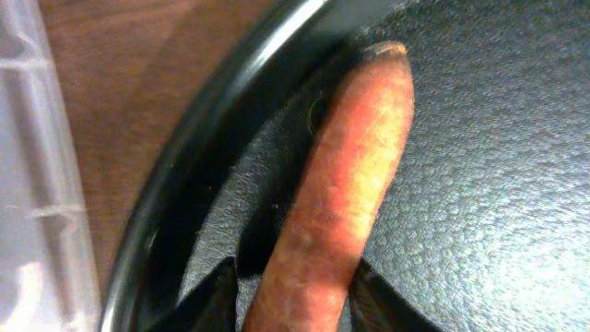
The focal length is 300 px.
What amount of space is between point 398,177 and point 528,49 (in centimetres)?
5.4

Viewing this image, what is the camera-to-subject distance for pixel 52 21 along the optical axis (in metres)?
0.097

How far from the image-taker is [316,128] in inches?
3.72

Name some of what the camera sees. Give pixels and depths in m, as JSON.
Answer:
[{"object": "orange carrot-like stick", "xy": [350, 185], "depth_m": 0.084}]

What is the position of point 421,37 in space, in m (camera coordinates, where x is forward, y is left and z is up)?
(0.090, -0.038, 0.039)

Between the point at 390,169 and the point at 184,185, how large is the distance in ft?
0.206

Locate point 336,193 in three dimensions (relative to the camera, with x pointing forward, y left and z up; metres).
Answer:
(0.085, -0.012, -0.007)

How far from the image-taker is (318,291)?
8.3 cm

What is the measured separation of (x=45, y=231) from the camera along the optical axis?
0.322ft

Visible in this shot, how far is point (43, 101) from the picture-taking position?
97 millimetres

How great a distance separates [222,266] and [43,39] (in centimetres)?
9.4

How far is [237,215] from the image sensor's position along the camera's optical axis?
0.328 ft

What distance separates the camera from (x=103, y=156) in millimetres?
103

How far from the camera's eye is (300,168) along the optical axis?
96 millimetres
